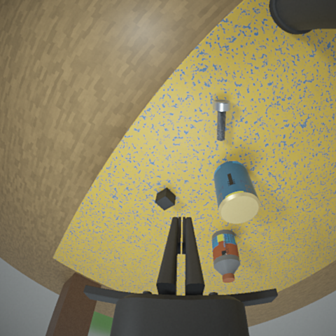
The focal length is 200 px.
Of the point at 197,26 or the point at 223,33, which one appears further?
the point at 197,26

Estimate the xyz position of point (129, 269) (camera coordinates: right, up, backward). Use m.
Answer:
(-0.152, -0.389, -0.676)

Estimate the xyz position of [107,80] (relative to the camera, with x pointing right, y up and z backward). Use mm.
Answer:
(-323, 452, -928)

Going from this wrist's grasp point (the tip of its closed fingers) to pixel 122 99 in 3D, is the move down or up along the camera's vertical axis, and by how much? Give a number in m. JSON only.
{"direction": "up", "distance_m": 0.406}

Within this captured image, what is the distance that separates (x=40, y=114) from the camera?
3.482 feet

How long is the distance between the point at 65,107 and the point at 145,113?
92.1 cm

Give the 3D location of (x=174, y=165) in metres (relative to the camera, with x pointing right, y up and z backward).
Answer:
(0.014, 0.005, -0.406)

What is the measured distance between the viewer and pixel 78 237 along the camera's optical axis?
0.600 metres

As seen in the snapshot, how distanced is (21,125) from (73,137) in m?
0.478

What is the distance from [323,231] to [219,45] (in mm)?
640

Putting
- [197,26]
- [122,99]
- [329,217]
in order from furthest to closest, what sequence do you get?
[122,99]
[197,26]
[329,217]

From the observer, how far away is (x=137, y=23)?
75.8 cm

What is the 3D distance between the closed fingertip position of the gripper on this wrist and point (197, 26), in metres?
0.922

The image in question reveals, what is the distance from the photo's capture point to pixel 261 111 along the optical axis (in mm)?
323

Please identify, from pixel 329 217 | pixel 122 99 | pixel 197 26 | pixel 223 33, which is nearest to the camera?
pixel 223 33

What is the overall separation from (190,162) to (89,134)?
2.955 feet

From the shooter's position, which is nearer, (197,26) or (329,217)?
(329,217)

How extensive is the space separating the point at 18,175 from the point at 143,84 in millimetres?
1356

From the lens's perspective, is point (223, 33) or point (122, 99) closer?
point (223, 33)

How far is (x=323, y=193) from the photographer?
1.323 feet

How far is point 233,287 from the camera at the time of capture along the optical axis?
27.73 inches

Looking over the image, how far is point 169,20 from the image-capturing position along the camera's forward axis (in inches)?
29.10

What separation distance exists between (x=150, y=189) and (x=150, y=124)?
0.154m

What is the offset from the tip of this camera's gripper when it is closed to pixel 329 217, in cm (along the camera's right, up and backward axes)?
(48.3, -11.0, -29.0)

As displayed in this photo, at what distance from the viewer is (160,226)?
51.3 centimetres

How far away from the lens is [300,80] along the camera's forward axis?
0.278m
